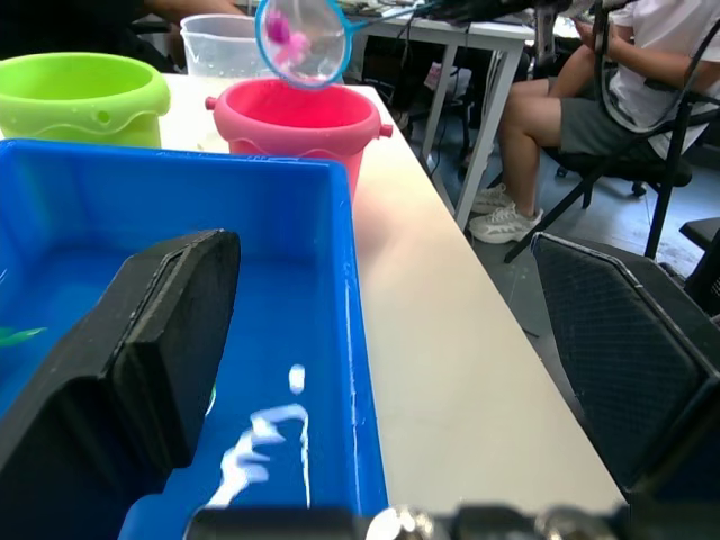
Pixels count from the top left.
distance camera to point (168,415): 6.2 centimetres
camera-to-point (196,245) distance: 7.3 centimetres
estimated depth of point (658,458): 6.2 centimetres
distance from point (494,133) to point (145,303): 143.9 centimetres
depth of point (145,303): 6.1 centimetres
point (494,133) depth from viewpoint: 136.5 centimetres
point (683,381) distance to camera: 5.7 centimetres
